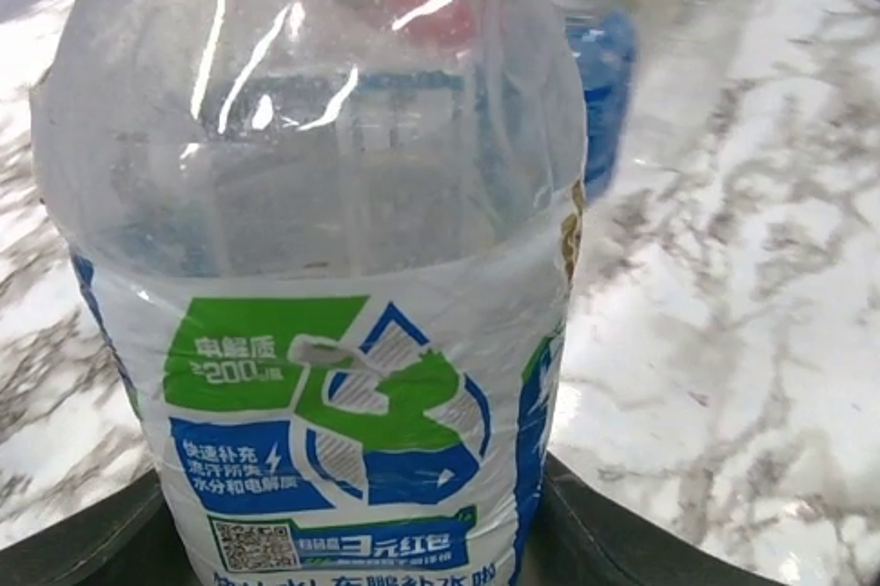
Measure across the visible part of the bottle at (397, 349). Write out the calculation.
Real span ≈ 5.3 cm
Opposite edges: (113, 349), (559, 349)
Span in pixels = 559 - 113 = 446 px
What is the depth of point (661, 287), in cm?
41.8
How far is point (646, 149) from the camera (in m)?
0.478
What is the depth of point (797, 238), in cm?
43.6
